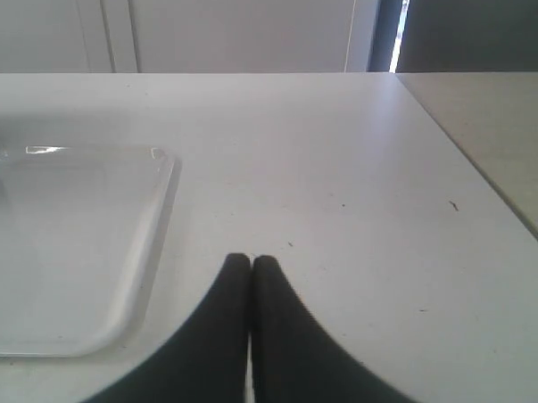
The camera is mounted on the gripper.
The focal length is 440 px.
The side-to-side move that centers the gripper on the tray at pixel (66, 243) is 6.0in to the left.
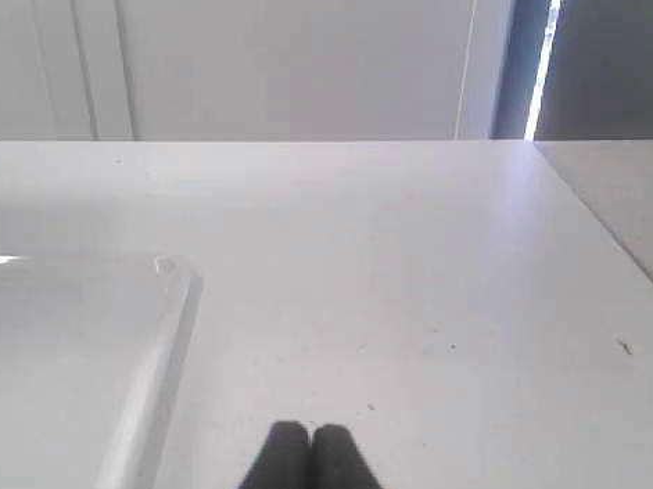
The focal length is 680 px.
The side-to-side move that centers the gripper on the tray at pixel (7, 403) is 6.4in to the left.
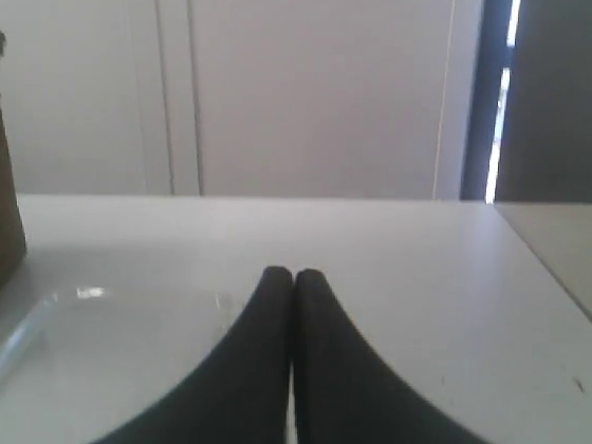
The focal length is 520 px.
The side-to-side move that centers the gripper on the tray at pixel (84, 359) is 6.8in to the left.
